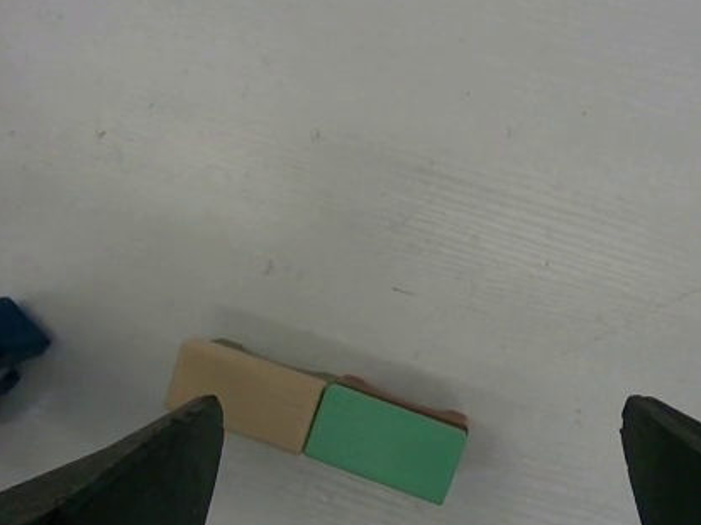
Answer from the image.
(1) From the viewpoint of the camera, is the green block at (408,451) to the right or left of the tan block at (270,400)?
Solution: right
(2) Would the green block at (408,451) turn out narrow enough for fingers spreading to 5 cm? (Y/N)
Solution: Y
